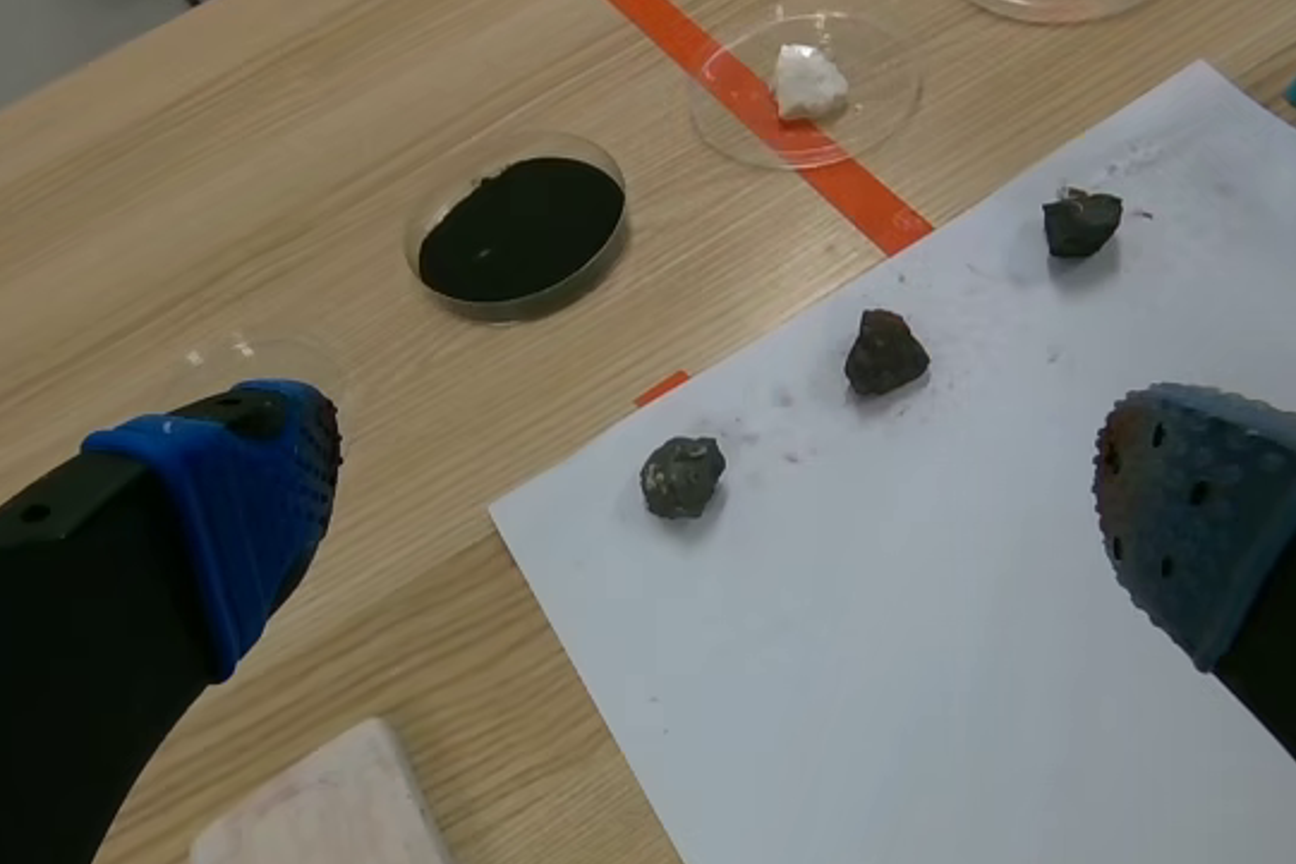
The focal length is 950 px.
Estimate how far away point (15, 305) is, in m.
0.414
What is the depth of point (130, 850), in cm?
27.1
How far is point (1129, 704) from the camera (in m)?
0.236
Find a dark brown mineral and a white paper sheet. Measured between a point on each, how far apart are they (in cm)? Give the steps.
Dark brown mineral: pixel (882, 360), depth: about 28.9 cm
White paper sheet: pixel (925, 759), depth: about 23.9 cm
Difference in the image plane: about 10.6 cm
Depth difference = 28.9 - 23.9 = 5.0 cm
Total distance = sqrt(difference in the image plane^2 + depth difference^2) = sqrt(10.6^2 + 5.0^2) = 11.7 cm
